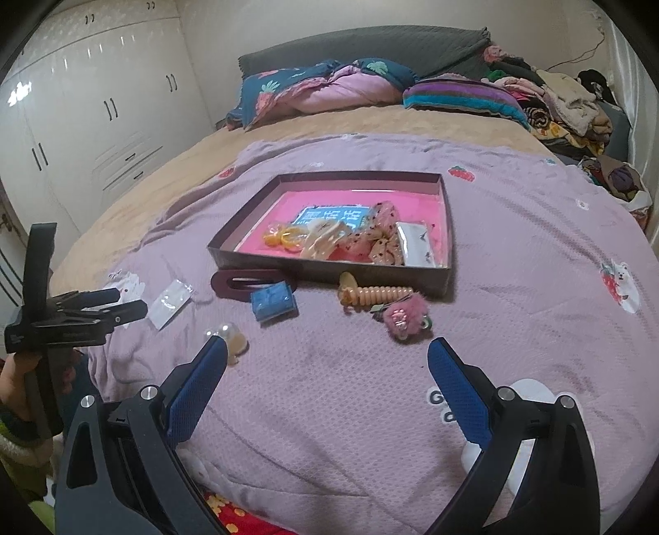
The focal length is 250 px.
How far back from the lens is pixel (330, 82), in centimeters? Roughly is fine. 110 centimeters
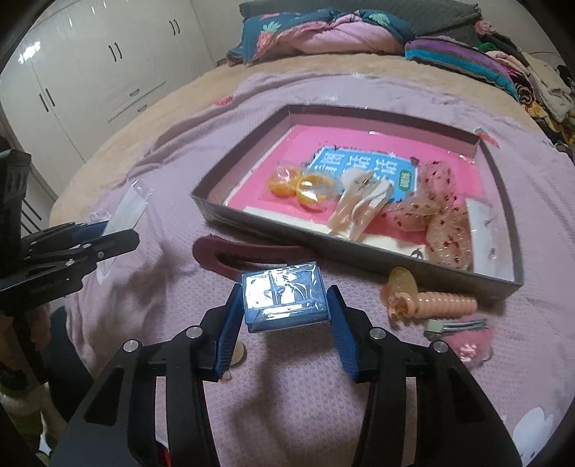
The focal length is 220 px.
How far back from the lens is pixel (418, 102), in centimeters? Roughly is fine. 32 centimeters
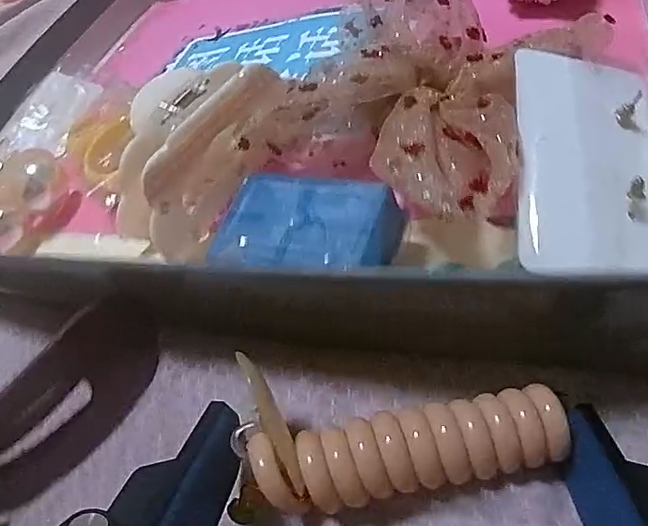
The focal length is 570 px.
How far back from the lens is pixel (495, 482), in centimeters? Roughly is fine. 11 centimeters
